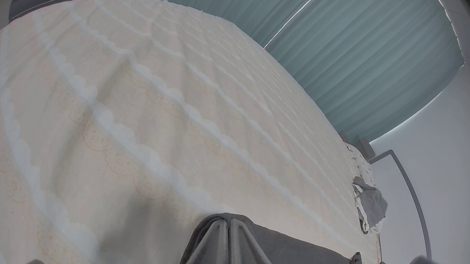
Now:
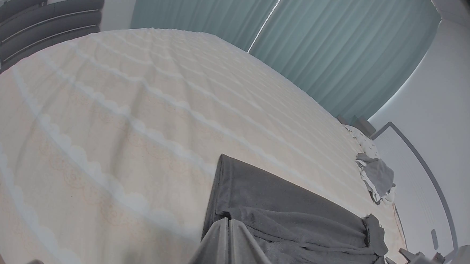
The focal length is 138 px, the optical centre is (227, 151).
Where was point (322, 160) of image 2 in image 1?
[324, 184]
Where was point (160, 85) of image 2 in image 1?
[152, 63]
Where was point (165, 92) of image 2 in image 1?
[155, 73]
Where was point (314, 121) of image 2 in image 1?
[320, 136]
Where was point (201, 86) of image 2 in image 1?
[205, 73]
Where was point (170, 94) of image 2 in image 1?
[161, 77]
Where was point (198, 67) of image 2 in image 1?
[206, 50]
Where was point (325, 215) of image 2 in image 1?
[319, 255]
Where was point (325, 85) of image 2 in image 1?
[335, 99]
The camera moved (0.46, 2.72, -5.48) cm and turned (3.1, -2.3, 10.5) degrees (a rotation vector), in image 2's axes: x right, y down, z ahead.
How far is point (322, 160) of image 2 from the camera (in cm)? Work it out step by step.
Same point in image 1: (324, 184)
Lens distortion: too large to triangulate
Depth ≈ 34.3 cm
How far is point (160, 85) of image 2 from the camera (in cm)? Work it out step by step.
Same point in image 1: (152, 63)
Lens distortion: too large to triangulate
Depth ≈ 21.9 cm
